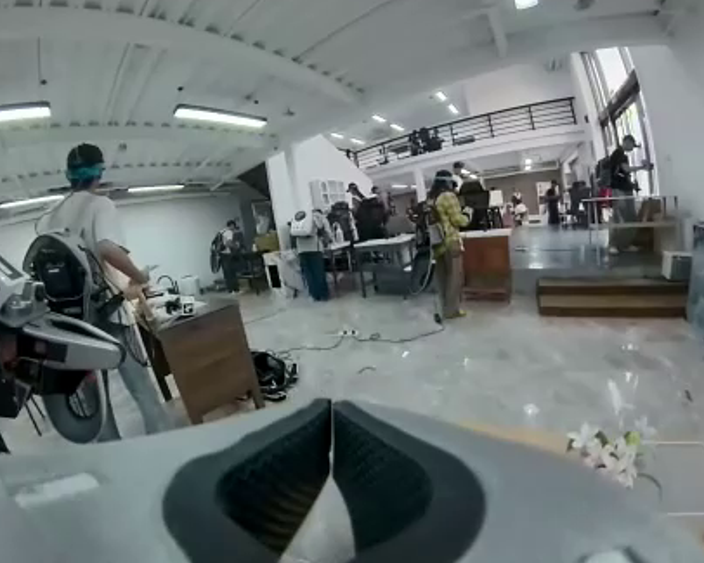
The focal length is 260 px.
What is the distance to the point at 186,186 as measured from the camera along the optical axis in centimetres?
459.4

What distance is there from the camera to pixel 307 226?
351.9 centimetres

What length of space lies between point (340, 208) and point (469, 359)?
3.420 meters

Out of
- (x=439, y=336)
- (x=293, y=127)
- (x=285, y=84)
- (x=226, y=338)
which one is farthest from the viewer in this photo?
(x=293, y=127)

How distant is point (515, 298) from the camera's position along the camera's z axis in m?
2.813

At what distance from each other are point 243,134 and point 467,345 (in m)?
4.321

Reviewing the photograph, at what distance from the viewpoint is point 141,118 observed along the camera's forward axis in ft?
7.579

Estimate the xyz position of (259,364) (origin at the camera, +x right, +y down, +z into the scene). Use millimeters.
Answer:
(-752, 692, 2019)

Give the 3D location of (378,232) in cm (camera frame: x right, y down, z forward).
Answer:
(43.7, -77.7, 416.0)

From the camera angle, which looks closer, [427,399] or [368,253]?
[427,399]

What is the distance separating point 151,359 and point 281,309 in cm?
228.9

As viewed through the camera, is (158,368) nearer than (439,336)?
Yes

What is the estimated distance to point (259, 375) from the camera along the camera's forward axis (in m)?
1.906

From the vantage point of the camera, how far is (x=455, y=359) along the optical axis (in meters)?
1.894

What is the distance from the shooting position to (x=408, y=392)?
1.620 meters

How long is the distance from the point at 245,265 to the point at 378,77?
422.9cm

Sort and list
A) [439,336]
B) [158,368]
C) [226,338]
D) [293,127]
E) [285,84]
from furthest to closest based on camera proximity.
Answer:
[293,127], [285,84], [439,336], [158,368], [226,338]

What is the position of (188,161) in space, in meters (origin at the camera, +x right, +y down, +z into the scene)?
(-3.067, -2.273, 4.112)

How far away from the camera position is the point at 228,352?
139.2 cm

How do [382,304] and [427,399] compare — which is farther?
[382,304]

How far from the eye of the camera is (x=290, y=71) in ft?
7.148

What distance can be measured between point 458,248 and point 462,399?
142.9 centimetres

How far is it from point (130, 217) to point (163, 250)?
93.1cm
